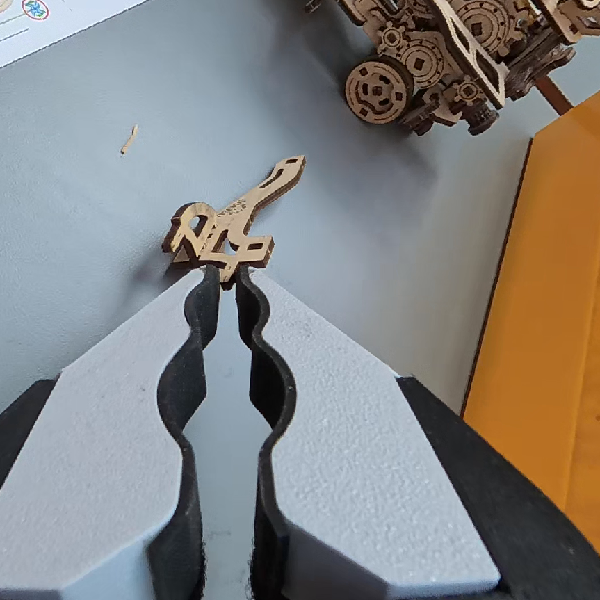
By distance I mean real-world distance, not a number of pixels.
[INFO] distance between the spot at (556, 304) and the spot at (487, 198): 8.1 centimetres
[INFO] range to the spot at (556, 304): 22.5 centimetres
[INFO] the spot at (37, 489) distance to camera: 7.1 centimetres
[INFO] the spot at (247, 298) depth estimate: 12.3 centimetres
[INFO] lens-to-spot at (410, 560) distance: 6.8 centimetres
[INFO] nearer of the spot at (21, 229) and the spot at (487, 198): the spot at (21, 229)
